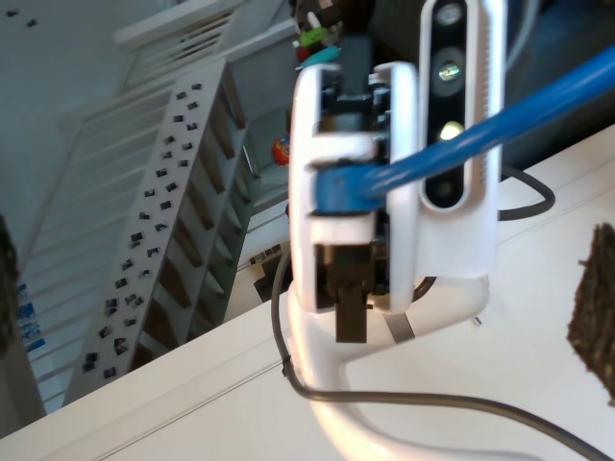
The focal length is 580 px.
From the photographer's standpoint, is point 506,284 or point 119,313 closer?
point 506,284

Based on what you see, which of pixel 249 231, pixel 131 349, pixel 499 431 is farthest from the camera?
pixel 249 231

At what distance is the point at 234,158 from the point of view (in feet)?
12.059

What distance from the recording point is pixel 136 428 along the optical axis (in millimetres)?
1564

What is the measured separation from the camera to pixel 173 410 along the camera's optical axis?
1.580 m

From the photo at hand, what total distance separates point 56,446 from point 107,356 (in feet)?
3.545

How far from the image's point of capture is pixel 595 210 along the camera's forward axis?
175.5 cm

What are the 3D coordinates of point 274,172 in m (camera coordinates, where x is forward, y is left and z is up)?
(4.315, 0.296, 0.415)

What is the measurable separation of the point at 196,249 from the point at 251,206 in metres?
1.021

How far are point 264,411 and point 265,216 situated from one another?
2.747 meters

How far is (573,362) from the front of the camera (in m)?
1.559

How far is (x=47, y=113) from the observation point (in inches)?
124.47

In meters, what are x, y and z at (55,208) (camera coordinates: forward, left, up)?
(3.060, 1.344, 0.102)

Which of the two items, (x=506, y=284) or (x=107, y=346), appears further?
(x=107, y=346)

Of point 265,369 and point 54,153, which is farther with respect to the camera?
point 54,153

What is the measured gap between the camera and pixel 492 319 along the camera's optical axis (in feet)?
5.294

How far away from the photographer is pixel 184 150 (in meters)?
3.029

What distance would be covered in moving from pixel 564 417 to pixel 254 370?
0.809 meters

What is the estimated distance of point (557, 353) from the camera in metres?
1.571

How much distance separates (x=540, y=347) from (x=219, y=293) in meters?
2.348

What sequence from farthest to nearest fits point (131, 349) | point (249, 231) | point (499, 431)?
1. point (249, 231)
2. point (131, 349)
3. point (499, 431)

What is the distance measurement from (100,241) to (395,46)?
1.842 meters

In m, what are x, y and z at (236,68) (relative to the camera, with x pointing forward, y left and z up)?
(3.399, 0.448, 0.926)
